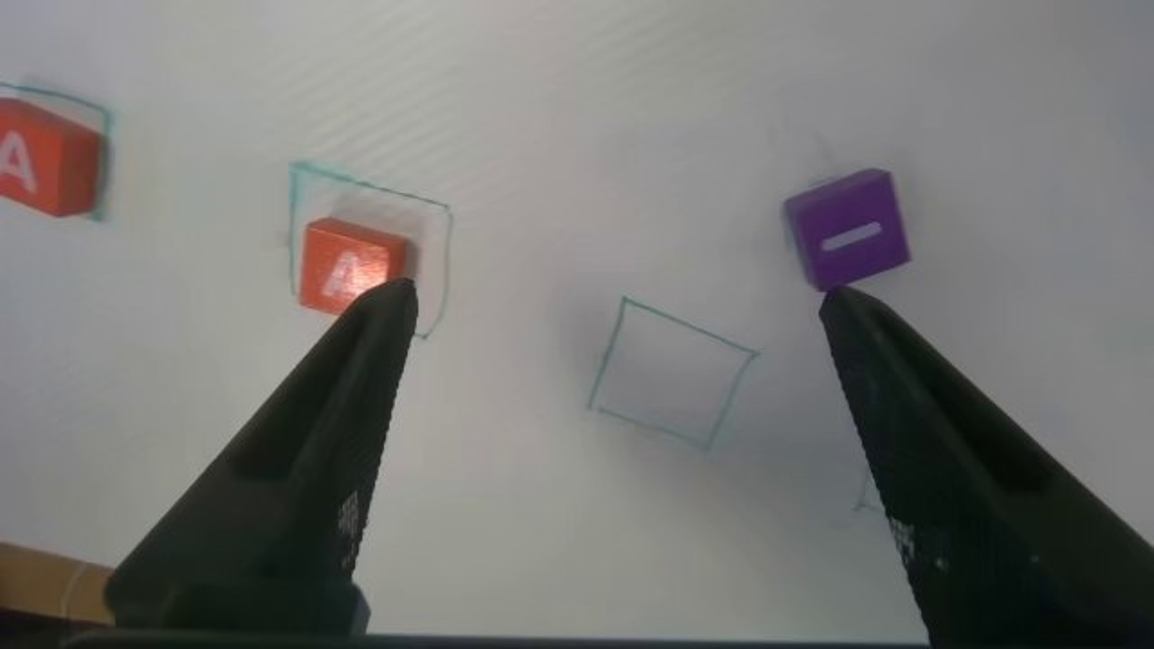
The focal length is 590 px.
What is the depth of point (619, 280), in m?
0.206
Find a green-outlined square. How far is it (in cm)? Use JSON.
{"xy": [698, 438], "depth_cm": 22.5}
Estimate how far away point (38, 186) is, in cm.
19.3
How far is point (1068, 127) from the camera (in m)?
0.179
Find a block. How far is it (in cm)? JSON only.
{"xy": [49, 146], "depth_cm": 18.8}
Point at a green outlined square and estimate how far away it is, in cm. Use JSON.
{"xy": [714, 390], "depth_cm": 21.8}
